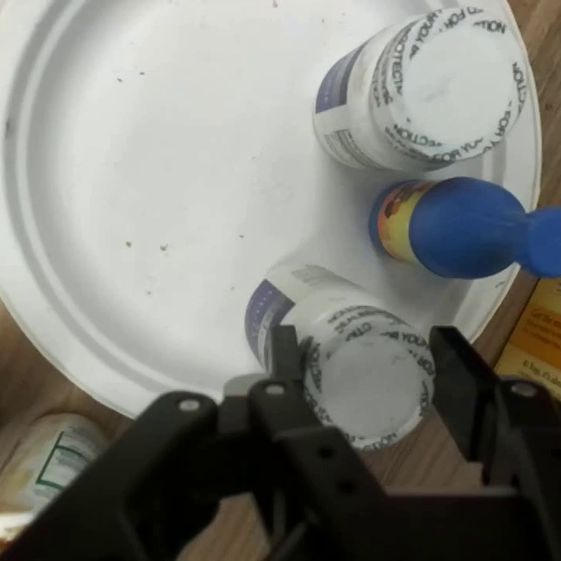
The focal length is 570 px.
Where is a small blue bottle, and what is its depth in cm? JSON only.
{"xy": [451, 224], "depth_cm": 17.0}
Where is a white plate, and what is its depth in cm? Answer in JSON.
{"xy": [153, 180], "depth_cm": 22.8}
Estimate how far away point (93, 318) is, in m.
0.23
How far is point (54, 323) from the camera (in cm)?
21.7
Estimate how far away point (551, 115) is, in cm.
24.3
